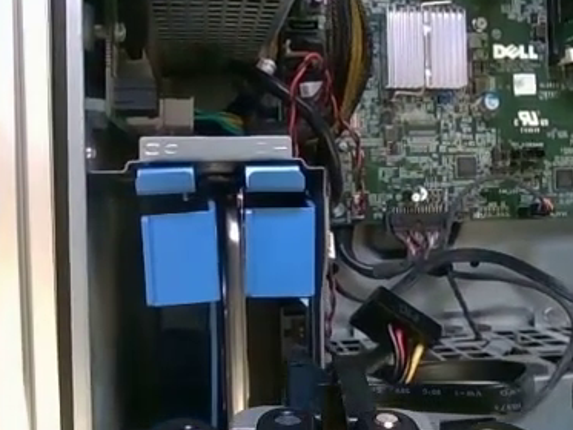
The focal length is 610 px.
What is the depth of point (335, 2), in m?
0.252
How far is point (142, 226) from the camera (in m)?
0.173
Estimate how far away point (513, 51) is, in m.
0.339
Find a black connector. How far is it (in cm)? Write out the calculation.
Pixel: (386, 310)
Opposite edges: (362, 303), (428, 346)
Size in the image = √((428 − 362)² + (346 − 303)²) = 79 px
True size ≈ 2.3 cm
Distance from the camera = focal length × true size / size in the image = 610 × 2.3 / 79 = 17.8 cm
